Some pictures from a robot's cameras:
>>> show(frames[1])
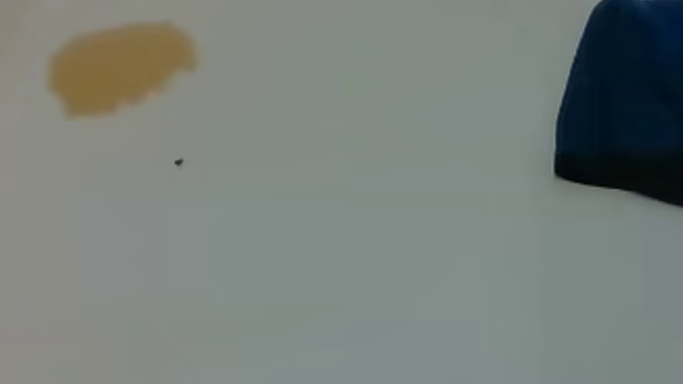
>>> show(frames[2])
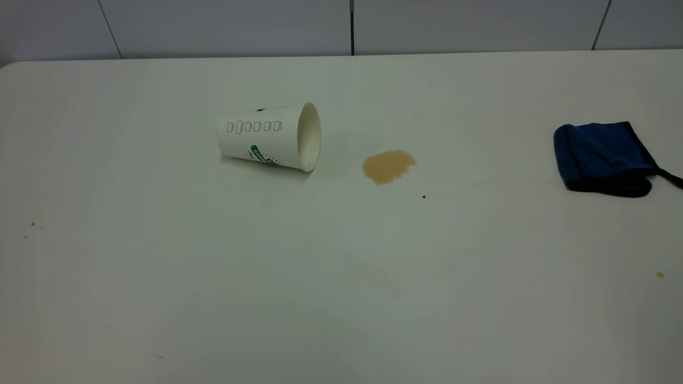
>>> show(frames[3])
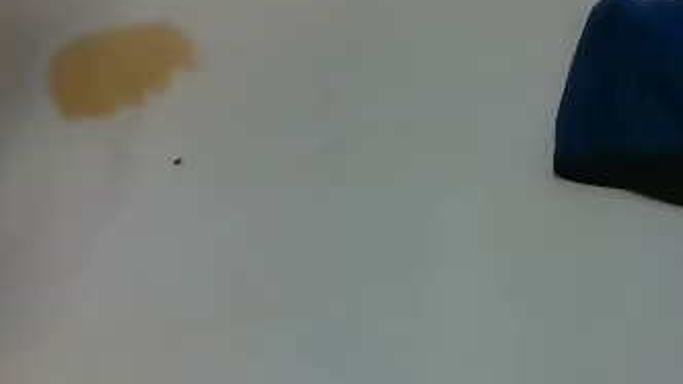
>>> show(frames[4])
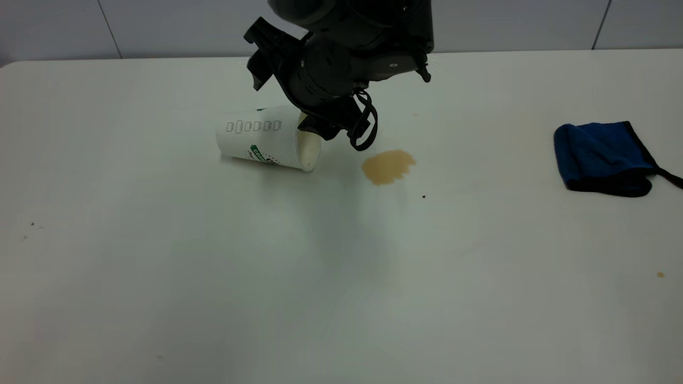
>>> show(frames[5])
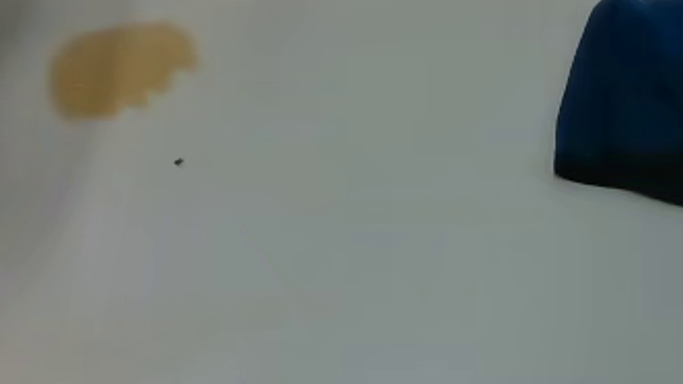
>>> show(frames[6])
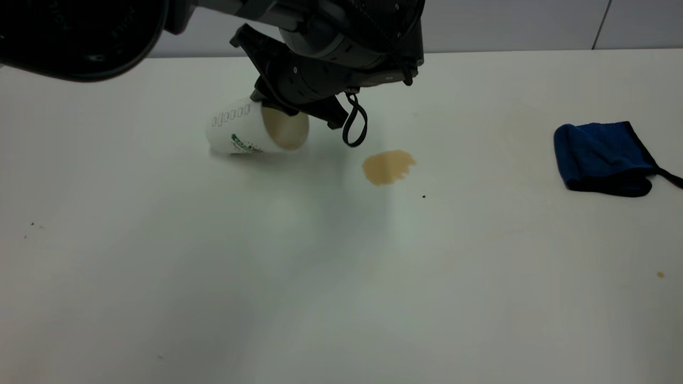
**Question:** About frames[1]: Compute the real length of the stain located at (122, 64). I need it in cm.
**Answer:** ~7.4 cm

